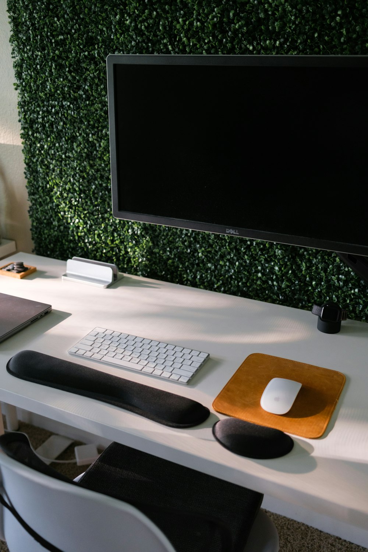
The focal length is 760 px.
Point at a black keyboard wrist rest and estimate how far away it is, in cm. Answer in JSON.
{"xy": [108, 389], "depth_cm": 151.8}
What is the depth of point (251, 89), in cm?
161.2
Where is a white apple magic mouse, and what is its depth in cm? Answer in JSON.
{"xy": [279, 395], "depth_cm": 149.4}
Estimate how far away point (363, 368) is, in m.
1.630
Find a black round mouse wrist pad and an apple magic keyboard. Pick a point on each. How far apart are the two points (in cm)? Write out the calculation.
Black round mouse wrist pad: at (251, 439), depth ≈ 139.3 cm
Apple magic keyboard: at (141, 354), depth ≈ 164.4 cm
Offset across the image ≈ 25.4 cm
Depth offset = 164.4 - 139.3 = 25.1 cm
Straight-line distance = √(offset across the image² + depth offset²) = √(25.4² + 25.1²) = 35.7 cm
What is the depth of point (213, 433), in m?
1.429
